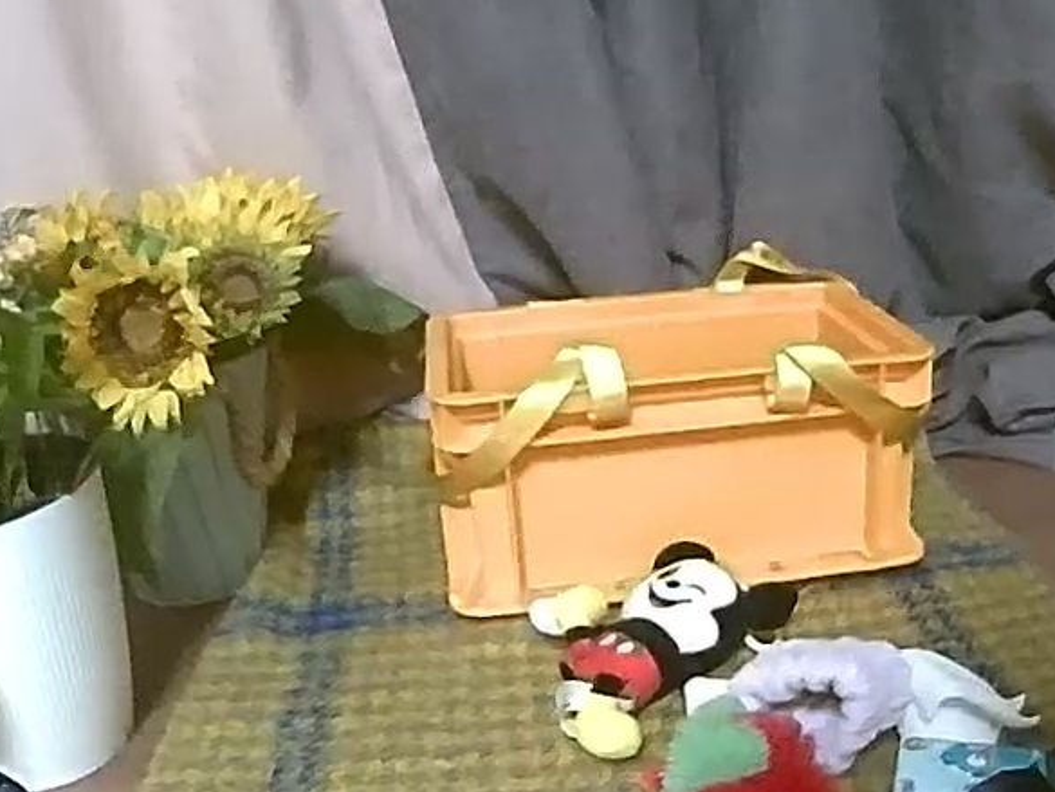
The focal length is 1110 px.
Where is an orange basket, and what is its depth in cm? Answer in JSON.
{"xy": [745, 419], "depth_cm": 59.8}
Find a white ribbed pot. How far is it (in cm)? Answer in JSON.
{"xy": [24, 616], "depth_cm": 48.0}
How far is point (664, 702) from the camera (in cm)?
54.8
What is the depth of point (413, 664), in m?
0.604
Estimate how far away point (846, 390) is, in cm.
57.9
